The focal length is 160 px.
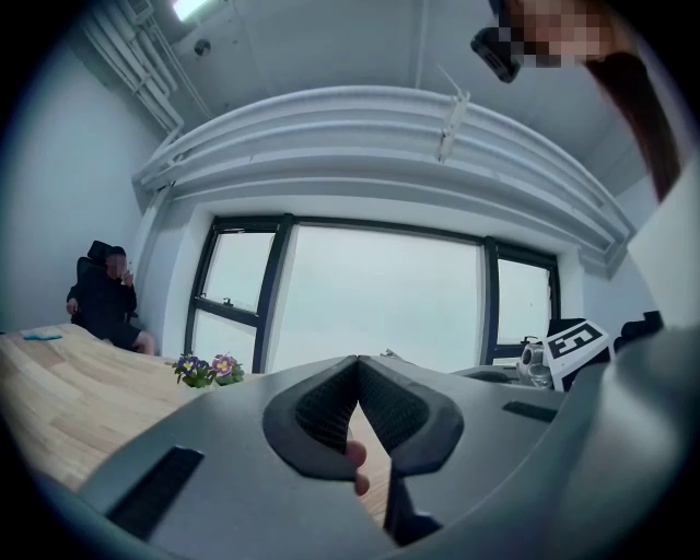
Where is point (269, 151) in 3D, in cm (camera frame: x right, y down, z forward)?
(-53.1, -81.7, 83.8)

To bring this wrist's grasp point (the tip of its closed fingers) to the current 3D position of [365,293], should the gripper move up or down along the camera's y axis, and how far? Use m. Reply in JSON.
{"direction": "down", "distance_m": 0.054}

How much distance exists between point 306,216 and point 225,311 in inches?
42.02

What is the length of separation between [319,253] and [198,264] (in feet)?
4.090

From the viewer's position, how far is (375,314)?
1130 millimetres

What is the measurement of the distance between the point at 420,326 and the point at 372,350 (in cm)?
37.5

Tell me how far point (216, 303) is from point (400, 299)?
5.156ft

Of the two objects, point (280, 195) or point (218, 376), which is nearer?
point (218, 376)

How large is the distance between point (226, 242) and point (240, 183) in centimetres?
58.7

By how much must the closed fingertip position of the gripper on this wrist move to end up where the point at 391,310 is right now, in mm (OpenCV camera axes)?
(262, 167, 1016)

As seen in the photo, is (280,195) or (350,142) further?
(280,195)

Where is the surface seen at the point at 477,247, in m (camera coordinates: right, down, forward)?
(1.027, -0.254, 1.158)

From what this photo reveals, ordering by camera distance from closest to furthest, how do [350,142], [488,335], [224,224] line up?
[350,142] → [488,335] → [224,224]

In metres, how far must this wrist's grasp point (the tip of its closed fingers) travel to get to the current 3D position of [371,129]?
1.020

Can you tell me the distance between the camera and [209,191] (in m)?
1.162

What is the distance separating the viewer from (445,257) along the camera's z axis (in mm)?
1168

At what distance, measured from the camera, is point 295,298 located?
121.0cm

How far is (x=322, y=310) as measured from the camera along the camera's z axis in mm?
1173

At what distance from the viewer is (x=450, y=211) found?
0.925 metres

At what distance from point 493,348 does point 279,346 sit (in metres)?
1.591

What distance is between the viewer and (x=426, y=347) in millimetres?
1050

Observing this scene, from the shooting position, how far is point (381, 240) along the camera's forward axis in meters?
1.243

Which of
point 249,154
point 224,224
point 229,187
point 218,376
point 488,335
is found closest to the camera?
point 218,376

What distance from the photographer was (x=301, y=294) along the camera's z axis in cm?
121.1

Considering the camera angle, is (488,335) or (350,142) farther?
(488,335)

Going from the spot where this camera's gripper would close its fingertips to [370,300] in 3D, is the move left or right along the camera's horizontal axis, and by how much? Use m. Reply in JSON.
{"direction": "right", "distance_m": 0.118}

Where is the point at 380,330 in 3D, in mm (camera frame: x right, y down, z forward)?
(191, 362, 1104)
